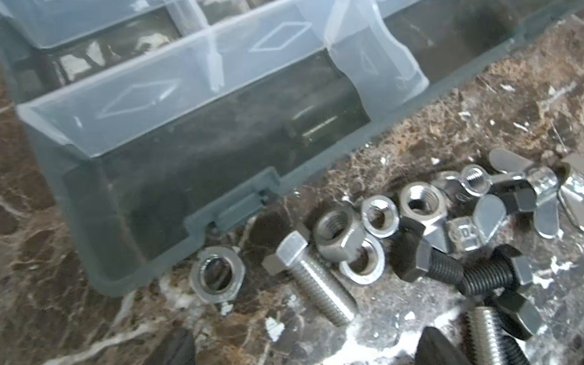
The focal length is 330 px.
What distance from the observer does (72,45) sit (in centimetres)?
18.3

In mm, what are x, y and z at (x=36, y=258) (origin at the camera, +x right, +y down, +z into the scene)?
(-118, 32, 161)

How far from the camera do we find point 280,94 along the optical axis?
0.631 ft

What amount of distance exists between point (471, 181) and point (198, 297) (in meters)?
0.158

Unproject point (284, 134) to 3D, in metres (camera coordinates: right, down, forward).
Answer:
(-0.004, -0.026, 0.188)

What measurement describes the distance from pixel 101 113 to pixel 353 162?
0.128 meters

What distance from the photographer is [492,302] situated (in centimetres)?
18.7

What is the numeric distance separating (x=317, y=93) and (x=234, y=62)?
0.053 m

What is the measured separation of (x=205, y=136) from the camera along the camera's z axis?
0.182 metres

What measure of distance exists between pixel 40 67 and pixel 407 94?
18.7 cm

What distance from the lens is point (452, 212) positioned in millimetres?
186

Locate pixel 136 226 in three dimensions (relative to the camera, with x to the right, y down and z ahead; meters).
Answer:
(-0.075, 0.020, 0.167)

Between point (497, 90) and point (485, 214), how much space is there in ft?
0.296

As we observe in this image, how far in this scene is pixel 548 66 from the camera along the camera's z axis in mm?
230

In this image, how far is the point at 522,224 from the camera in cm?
19.9

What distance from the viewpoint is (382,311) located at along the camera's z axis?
178 millimetres

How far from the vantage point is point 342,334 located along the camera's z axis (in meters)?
0.173

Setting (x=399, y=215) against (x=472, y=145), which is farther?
(x=472, y=145)

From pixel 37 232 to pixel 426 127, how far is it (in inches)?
8.48

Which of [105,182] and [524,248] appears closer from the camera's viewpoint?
[105,182]

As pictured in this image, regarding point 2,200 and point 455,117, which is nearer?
point 2,200
